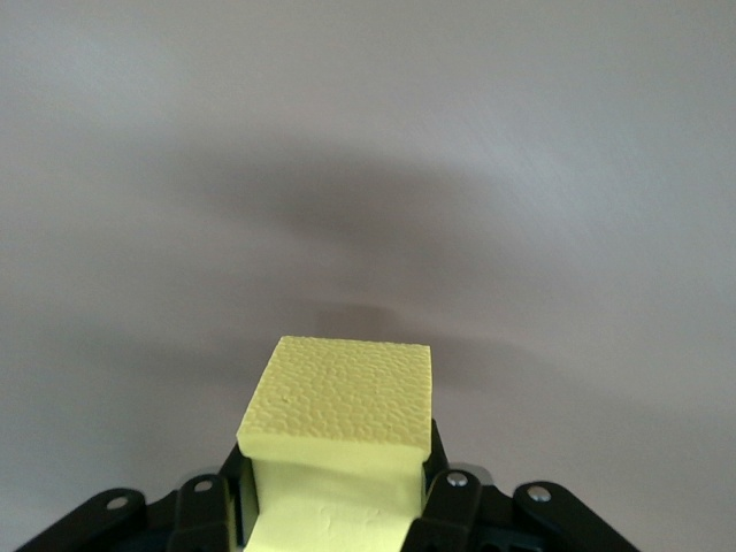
Operator: the depth at the spot at pixel (237, 320)?
[A] 65.1 in
[B] 18.0 in
[C] 9.5 in
[D] 34.2 in
Robot: [C] 9.5 in
Operator: What's the distance to the spot at pixel (213, 324) from the camera position?
[A] 9.6 in
[B] 5.5 in
Robot: [A] 9.6 in
Operator: Which sits closer to the camera, the spot at pixel (455, 518) or the spot at pixel (309, 283), in this frame?
[A] the spot at pixel (309, 283)
[B] the spot at pixel (455, 518)
Robot: [B] the spot at pixel (455, 518)
